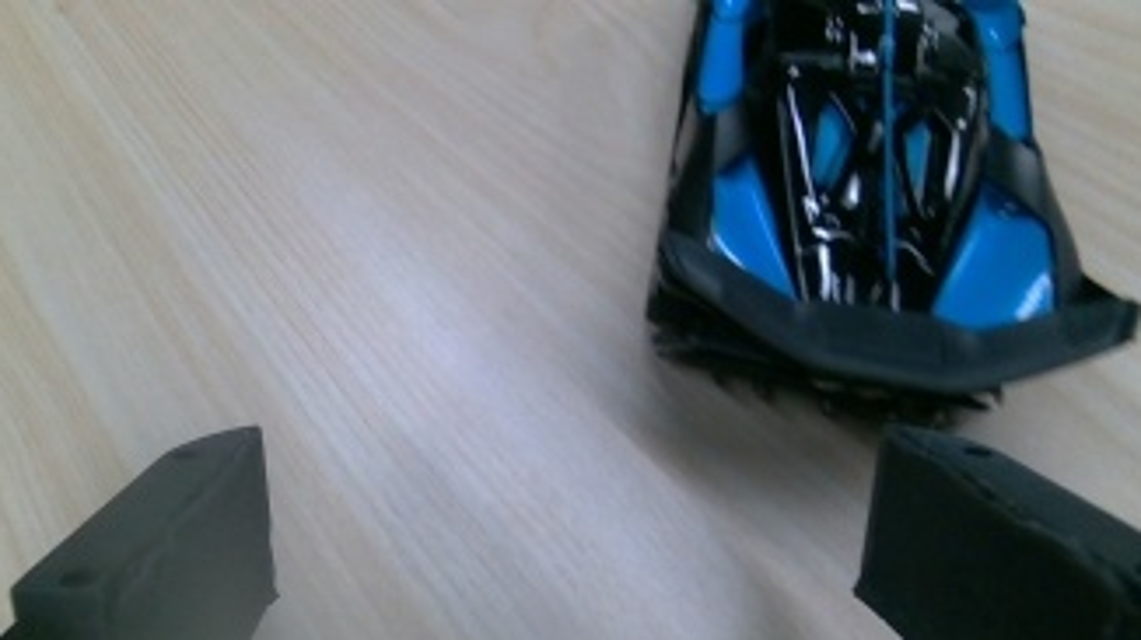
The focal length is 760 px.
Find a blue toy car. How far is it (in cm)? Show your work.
Location: (869, 271)
Endpoints: (666, 208), (1058, 208)
Size in pixels = 1058 − 666 = 392 px
True size ≈ 6.4 cm
Distance = focal length × true size / size in pixels = 760 × 6.4 / 392 = 12.4 cm
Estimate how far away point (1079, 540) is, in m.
0.066
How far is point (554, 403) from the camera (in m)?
0.143
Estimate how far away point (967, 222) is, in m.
0.123
